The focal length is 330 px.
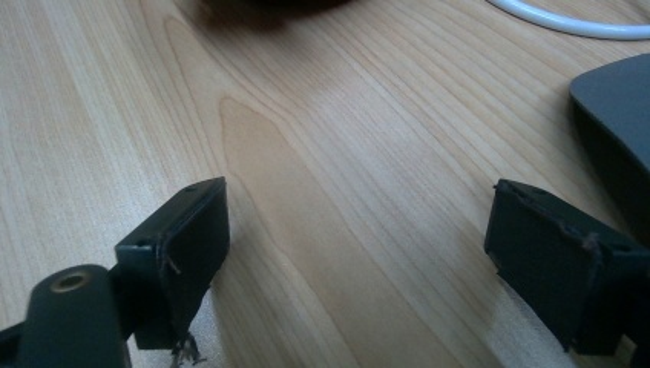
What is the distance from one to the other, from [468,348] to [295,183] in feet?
0.236

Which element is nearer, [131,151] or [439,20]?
[131,151]

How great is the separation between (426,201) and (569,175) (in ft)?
0.173

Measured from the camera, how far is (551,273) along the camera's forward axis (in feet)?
0.229

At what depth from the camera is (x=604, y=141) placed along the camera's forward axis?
0.402 ft

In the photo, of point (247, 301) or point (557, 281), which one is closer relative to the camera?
point (557, 281)

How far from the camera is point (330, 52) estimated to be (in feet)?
0.471

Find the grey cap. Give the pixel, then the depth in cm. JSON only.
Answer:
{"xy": [612, 108], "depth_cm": 10.8}

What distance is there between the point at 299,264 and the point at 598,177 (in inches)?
4.26

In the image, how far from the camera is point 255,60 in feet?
0.463

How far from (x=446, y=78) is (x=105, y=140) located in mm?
135

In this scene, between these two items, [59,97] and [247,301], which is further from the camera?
[59,97]

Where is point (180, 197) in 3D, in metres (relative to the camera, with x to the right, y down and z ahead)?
(-0.034, 0.003, 0.079)

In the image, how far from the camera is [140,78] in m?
0.137

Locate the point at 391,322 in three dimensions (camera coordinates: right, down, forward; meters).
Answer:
(0.019, 0.039, 0.095)

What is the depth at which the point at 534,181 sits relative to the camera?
115 millimetres

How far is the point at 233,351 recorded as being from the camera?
9.1 centimetres

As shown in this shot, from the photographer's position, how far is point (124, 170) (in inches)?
4.60
